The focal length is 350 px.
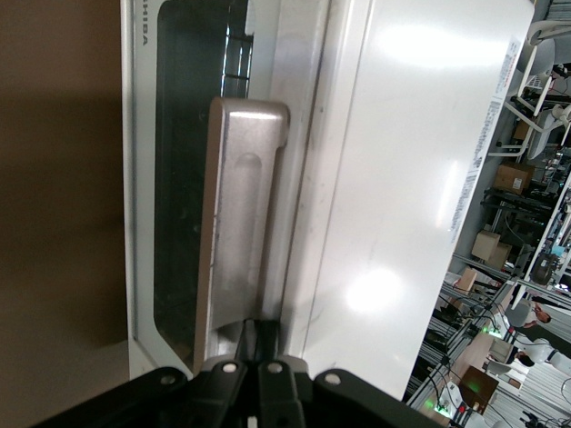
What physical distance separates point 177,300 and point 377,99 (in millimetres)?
179

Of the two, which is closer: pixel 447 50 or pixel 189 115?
pixel 447 50

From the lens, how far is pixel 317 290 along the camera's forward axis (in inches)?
6.07

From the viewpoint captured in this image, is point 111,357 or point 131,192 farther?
point 111,357

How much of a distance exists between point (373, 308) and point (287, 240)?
0.309ft

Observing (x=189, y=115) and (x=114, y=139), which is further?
(x=114, y=139)

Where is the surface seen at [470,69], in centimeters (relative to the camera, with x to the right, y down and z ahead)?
(10.1, -7.9, 18.8)

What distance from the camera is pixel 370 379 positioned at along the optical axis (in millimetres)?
251

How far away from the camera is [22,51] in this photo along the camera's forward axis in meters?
0.216

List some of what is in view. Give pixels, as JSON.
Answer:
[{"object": "silver-grey framed glass oven door", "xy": [188, 176]}]

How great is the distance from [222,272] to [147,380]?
0.046 metres

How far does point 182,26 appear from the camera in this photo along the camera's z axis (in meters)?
0.182

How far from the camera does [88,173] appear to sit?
0.877 feet

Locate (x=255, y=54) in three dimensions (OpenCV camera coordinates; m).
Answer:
(-0.012, -0.065, 0.143)

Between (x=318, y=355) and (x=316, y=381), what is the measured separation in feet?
0.250

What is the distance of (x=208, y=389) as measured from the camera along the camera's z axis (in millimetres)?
95

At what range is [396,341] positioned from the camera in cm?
26.2

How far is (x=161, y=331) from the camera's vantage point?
26.0cm
